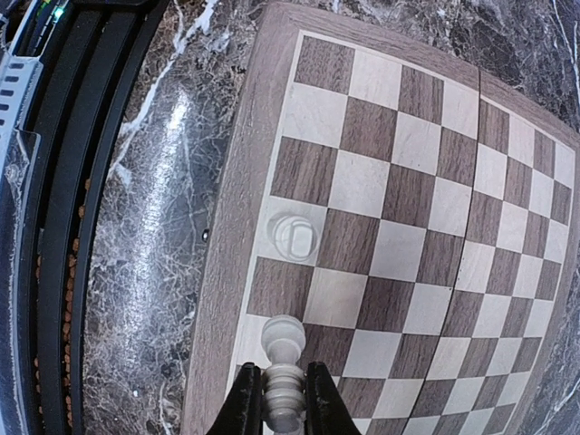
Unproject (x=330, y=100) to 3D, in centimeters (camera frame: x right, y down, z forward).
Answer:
(2.6, -6.2, 15.4)

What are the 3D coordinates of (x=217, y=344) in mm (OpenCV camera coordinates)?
(-34, 67, 152)

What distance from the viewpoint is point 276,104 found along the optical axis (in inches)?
5.96

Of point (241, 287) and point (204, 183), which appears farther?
point (204, 183)

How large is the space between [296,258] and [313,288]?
0.75 inches

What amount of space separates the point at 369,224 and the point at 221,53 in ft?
0.441

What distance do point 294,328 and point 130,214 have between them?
119mm

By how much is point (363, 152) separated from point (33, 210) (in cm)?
20.9

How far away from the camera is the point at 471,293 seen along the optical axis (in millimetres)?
166

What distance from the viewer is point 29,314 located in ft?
0.532

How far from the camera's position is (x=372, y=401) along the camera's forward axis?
162 mm

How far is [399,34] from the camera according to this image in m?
0.156

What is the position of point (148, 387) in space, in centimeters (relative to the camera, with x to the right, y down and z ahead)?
(-8.9, 11.3, 17.3)

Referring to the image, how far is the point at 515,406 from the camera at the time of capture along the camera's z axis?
17.8 centimetres

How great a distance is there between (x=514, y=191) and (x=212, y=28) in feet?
0.738

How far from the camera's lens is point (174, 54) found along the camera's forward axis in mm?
168

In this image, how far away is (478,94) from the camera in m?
0.162

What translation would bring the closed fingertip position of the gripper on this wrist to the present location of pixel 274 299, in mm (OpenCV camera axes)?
(-4, -11, 61)

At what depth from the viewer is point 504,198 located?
167 mm

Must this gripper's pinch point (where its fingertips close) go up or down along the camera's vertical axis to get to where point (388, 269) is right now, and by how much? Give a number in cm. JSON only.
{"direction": "up", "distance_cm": 2.4}

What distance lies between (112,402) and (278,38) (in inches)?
10.14

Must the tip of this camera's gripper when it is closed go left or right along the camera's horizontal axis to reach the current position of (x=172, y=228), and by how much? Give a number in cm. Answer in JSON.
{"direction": "left", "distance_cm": 6.3}

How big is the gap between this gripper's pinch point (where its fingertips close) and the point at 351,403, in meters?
0.098
